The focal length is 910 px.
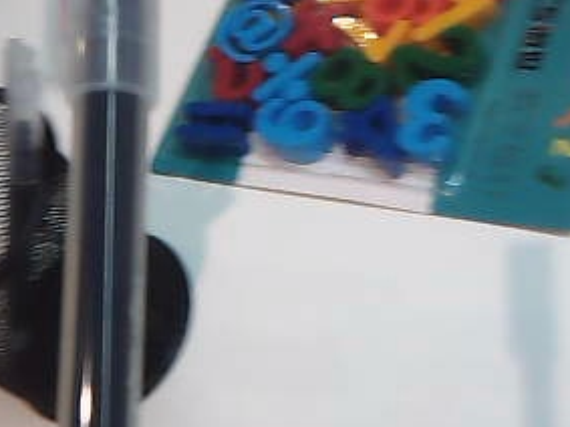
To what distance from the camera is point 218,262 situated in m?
0.352

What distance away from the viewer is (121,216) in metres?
0.091

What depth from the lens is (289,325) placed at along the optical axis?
0.327 meters

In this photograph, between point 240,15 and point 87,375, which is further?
point 240,15

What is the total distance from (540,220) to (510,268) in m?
0.019

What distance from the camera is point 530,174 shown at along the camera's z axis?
1.051ft

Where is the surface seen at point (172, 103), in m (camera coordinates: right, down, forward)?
(-0.050, -0.049, 0.407)

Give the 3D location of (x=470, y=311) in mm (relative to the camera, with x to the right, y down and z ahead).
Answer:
(59, 32, 305)

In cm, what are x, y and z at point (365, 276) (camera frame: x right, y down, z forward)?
(2.8, 2.2, 32.5)

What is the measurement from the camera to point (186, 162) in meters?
0.384

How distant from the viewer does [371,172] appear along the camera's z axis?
0.346 m

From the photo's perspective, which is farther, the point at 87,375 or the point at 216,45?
the point at 216,45

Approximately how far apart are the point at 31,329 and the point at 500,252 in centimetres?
15.5

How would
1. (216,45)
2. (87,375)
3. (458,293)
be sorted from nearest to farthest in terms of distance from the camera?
(87,375) < (458,293) < (216,45)

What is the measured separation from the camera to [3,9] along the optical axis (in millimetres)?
499

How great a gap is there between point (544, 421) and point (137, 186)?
216 millimetres

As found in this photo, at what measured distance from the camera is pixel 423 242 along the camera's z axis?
32.4cm

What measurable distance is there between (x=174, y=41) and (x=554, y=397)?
238mm

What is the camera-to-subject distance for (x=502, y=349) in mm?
294

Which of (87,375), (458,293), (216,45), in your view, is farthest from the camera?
(216,45)

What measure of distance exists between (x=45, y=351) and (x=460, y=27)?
0.192 m

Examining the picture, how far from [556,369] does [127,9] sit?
0.223 meters
